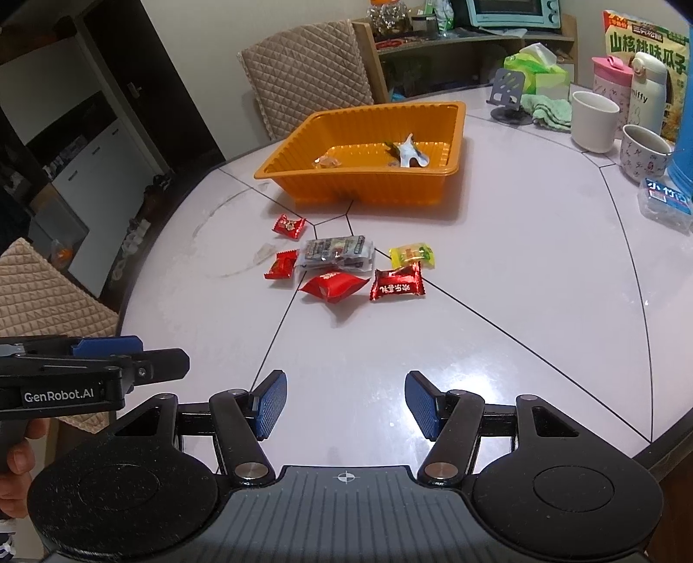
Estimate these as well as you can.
<question>How far into the scene is the surface at 501,482, counting from the camera?</question>
<answer>0.050 m.</answer>
<question>Is the surface at 154,375 nearer to the camera than the surface at 307,85, or the other way round?</question>
<answer>The surface at 154,375.</answer>
<question>depth of the surface at 444,156</question>
<answer>0.441 m.</answer>
<question>How far is it from the surface at 589,399 over to the surface at 225,73?</question>
<answer>1.578 m.</answer>
<question>What's the range from the camera to the surface at 225,73?</question>
<answer>1.094 m.</answer>
